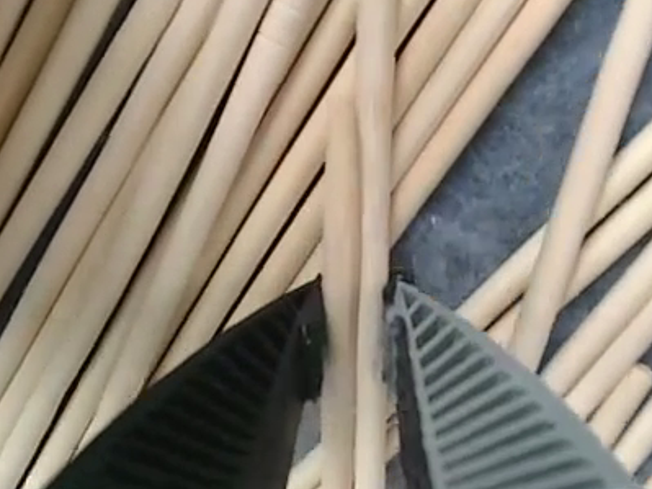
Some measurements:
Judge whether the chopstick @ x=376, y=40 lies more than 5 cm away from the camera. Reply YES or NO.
YES

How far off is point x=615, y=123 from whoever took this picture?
10.9 cm

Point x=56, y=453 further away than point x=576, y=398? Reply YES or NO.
YES

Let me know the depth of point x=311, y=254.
12.6 cm

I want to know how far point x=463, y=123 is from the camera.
11.3 cm

